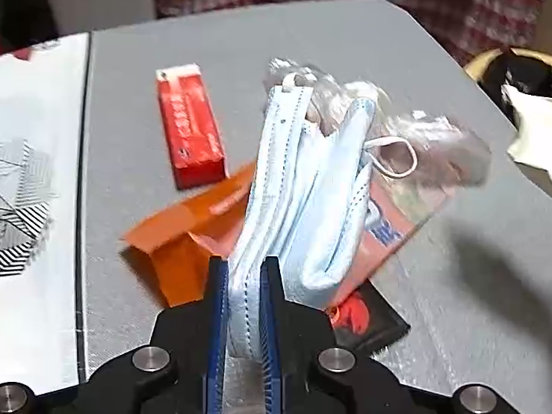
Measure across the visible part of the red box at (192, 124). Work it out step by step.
Real size ≈ 3.6 cm
Opposite edges: (164, 130), (214, 120)
Apparent size = sqrt((214 - 164)^2 + (130 - 120)^2) = 51 px
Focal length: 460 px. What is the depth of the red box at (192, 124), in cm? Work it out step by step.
Distance = focal length * real size / apparent size = 460 * 3.6 / 51 = 32.5 cm
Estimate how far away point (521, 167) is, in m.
0.188
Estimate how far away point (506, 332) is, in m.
0.236
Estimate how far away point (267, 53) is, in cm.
42.3
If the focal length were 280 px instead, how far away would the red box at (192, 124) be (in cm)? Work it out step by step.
Distance = focal length * real size / apparent size = 280 * 3.6 / 51 = 19.8 cm
